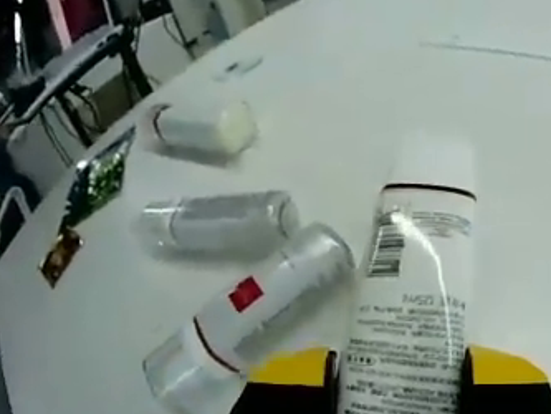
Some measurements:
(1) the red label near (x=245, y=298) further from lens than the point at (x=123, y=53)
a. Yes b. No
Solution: b
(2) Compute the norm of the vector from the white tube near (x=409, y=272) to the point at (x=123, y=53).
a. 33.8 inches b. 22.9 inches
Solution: a
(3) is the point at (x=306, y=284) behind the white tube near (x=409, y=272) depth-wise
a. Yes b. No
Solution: a
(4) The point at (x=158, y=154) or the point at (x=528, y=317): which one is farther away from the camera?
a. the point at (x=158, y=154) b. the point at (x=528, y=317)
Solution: a
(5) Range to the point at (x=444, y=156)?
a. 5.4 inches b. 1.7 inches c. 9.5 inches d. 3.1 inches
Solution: a
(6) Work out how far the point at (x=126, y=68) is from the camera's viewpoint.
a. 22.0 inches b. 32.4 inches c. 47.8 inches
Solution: b
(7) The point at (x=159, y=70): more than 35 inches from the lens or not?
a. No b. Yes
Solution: b
